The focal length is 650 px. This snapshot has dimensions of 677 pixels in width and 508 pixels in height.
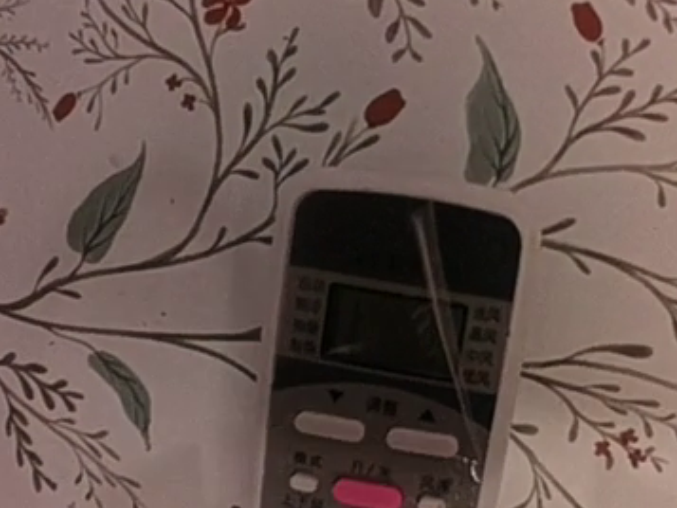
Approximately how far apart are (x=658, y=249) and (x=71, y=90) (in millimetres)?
151

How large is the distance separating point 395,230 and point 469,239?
0.047 feet

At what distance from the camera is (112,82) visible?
15.6cm

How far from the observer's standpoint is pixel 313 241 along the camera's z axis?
12.8 cm

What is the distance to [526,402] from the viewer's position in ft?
0.449

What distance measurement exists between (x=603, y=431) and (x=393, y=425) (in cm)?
5.0

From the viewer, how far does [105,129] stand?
156 millimetres

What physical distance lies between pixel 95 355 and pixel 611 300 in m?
0.127

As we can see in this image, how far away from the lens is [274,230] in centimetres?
14.8

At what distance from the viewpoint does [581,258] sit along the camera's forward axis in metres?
0.134

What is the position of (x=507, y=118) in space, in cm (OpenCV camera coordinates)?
(3.7, -3.0, 13.6)

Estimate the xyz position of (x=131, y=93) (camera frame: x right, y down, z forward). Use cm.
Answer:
(-5.3, -4.0, 15.5)

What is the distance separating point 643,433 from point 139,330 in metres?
0.123

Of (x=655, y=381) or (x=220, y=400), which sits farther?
(x=220, y=400)

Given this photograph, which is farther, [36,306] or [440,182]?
[36,306]

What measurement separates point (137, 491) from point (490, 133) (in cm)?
12.6

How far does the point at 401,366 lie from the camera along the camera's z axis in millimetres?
125

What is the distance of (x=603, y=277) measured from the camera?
0.436 feet

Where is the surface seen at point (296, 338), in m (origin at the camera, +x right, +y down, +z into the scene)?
(-0.008, 0.017, 0.129)

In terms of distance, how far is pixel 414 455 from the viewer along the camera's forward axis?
12.6 cm
